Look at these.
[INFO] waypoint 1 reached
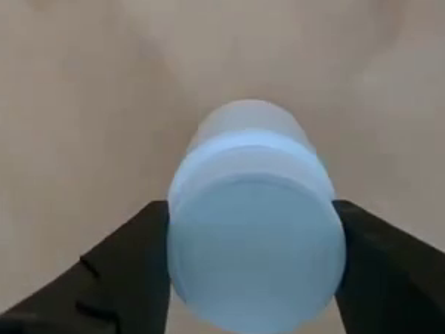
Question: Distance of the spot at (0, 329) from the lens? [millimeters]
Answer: 35

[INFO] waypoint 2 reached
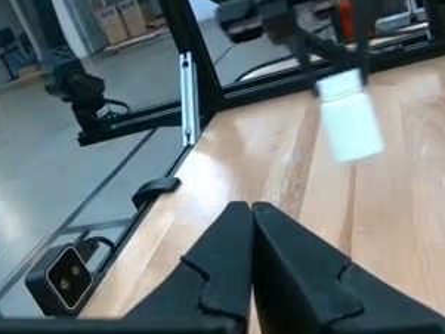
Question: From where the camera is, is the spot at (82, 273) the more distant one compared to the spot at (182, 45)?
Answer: No.

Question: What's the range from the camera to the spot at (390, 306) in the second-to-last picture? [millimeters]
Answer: 77

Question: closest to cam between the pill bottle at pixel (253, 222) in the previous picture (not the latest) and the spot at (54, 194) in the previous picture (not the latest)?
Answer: pill bottle at pixel (253, 222) in the previous picture (not the latest)

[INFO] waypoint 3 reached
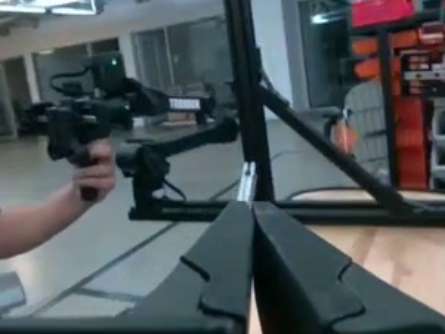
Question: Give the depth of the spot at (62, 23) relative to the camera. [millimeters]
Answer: 4936

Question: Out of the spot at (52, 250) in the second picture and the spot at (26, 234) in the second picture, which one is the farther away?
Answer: spot at (26, 234) in the second picture

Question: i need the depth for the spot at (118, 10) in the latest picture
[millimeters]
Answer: 4922

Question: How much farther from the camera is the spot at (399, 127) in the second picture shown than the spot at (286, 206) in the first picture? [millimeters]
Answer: 422

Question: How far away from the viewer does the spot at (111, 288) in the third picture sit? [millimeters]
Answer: 2674

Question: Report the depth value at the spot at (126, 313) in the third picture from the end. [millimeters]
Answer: 65

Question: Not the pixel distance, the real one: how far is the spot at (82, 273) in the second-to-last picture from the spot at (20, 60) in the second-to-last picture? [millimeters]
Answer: 4530

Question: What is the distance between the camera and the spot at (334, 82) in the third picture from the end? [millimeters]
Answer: 160

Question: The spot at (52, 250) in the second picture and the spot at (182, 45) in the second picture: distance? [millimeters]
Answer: 420

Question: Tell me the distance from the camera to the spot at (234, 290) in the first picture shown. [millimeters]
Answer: 95

